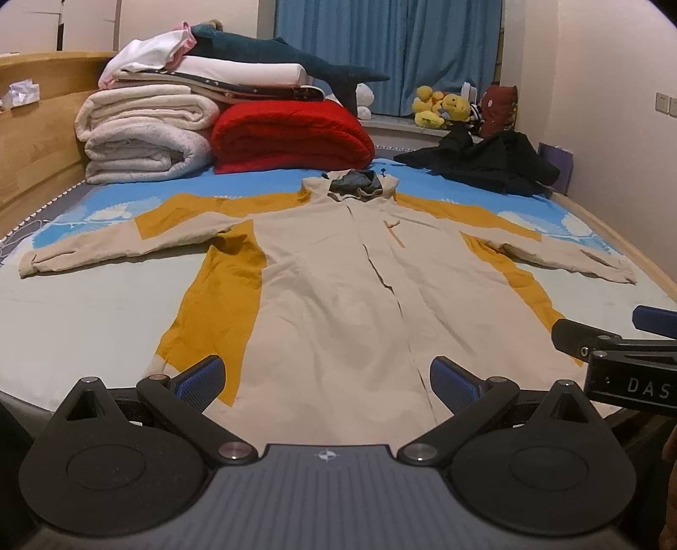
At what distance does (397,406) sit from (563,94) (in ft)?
6.449

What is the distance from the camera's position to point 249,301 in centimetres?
44.6

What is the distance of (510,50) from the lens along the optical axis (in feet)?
4.231

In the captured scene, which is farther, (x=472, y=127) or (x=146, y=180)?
(x=472, y=127)

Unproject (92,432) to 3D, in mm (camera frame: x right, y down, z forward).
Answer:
(-57, 36, 53)

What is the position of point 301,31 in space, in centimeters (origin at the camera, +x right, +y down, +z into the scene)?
(-21.1, -170.3, 164.1)

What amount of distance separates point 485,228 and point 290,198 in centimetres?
49.8

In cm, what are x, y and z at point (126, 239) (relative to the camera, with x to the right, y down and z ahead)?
(-45.7, -9.6, 59.4)

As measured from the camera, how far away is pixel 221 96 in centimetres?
97.4

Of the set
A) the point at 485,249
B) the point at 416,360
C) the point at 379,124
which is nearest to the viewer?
the point at 416,360

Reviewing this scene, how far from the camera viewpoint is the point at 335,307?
1.401 feet

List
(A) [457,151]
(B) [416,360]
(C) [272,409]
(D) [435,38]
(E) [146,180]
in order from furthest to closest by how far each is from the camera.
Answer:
(D) [435,38]
(A) [457,151]
(E) [146,180]
(B) [416,360]
(C) [272,409]

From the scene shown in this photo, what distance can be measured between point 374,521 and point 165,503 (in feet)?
0.119

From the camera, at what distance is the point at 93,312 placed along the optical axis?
1.297 ft

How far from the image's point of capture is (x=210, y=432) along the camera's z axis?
65 millimetres

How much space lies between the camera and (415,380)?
335 millimetres

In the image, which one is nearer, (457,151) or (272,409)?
(272,409)

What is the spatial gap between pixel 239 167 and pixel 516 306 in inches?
38.05

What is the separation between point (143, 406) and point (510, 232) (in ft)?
2.650

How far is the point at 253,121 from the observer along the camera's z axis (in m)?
0.935

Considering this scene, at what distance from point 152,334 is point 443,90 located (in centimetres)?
241.5

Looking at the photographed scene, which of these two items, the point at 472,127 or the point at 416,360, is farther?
the point at 472,127

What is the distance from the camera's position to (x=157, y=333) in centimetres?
37.8
